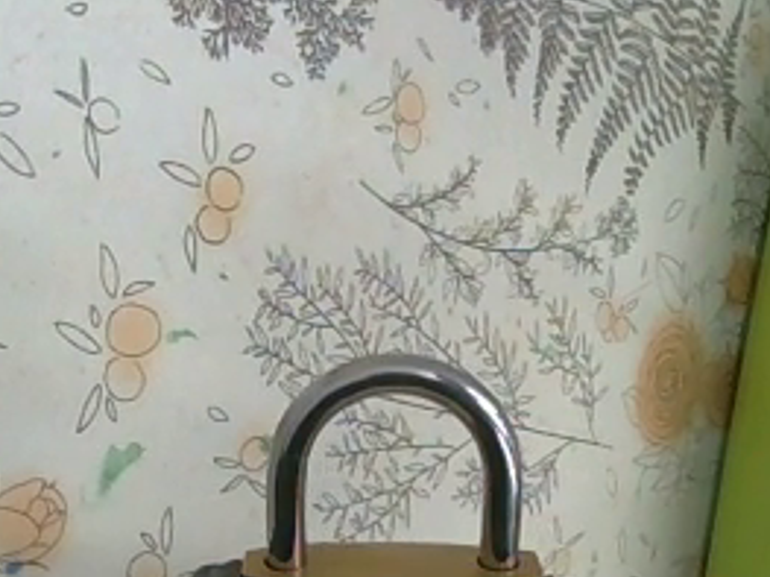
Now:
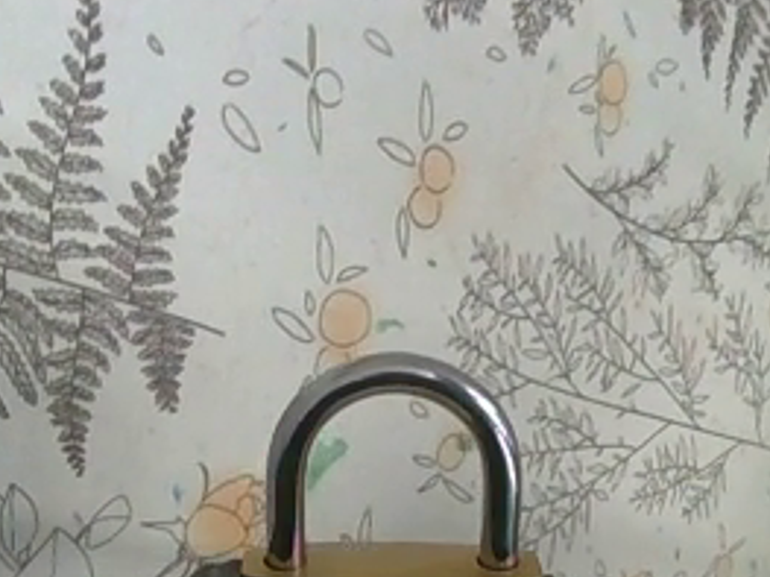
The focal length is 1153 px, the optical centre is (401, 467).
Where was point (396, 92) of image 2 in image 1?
[177, 118]
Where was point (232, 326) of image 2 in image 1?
[14, 339]
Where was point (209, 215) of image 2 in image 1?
out of view
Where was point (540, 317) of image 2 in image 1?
[344, 325]
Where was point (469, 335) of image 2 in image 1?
[268, 343]
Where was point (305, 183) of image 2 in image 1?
[85, 204]
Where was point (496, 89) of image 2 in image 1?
[284, 112]
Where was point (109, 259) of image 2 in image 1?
out of view
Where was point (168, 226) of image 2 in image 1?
out of view
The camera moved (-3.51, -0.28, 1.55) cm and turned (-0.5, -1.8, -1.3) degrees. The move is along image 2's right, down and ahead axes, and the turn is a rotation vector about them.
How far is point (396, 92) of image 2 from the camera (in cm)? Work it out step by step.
Same point in image 1: (177, 118)
Lens distortion: small
Corrected for the turn = (177, 118) rotated by (0.5, 1.8, 1.3) degrees = (222, 104)
Shift in x = 222 - 396 = -174 px
Pixels from centre = 222 - 401 = -179 px
Depth = (focal length · move right - pixels from centre · move ahead) / shift = (1153 · (-3.51) - (-179) · 1.55) / (-174) = (-4047.03 - (-277.45)) / (-174) = -3769.58 / (-174) = 21.7 cm
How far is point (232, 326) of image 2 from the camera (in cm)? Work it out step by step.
Same point in image 1: (14, 339)
Lens distortion: small
Corrected for the turn = (14, 339) rotated by (0.5, 1.8, 1.3) degrees = (57, 322)
Shift in x = 57 - 232 = -175 px
Pixels from centre = 57 - 401 = -344 px
Depth = (focal length · move right - pixels from centre · move ahead) / shift = (1153 · (-3.51) - (-344) · 1.55) / (-175) = (-4047.03 - (-533.2)) / (-175) = -3513.83 / (-175) = 20.1 cm
